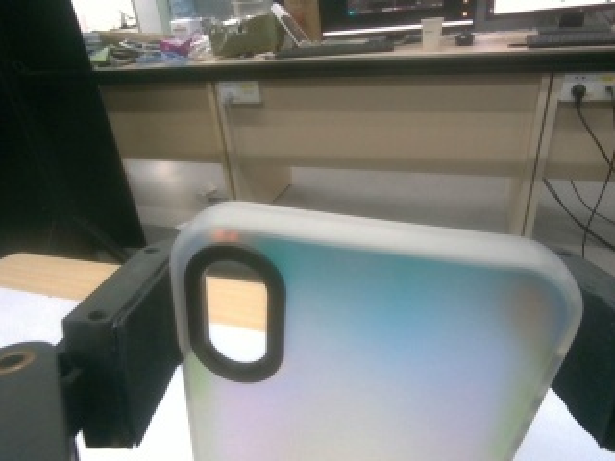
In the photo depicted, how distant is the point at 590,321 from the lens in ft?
0.258

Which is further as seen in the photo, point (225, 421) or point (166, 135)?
point (166, 135)

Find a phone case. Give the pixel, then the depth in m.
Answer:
(385, 354), 0.079 m

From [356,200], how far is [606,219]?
1100mm

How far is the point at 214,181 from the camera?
2.540 m

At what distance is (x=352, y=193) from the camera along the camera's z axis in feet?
7.426

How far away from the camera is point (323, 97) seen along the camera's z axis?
5.079 feet

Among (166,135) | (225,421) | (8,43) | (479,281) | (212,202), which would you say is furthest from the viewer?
(212,202)

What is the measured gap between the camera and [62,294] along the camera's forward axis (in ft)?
1.737

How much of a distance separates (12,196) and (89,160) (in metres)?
0.276

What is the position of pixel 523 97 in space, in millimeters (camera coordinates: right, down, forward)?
(691, -427, 1323)

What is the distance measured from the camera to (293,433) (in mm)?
91

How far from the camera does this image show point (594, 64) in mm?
1021

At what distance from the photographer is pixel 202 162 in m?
1.870

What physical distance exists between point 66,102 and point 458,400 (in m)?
1.541

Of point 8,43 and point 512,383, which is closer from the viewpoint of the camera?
point 512,383

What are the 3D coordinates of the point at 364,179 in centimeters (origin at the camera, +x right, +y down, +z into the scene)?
(32.6, -29.3, 240.5)

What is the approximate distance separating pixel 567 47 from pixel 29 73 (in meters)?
1.608
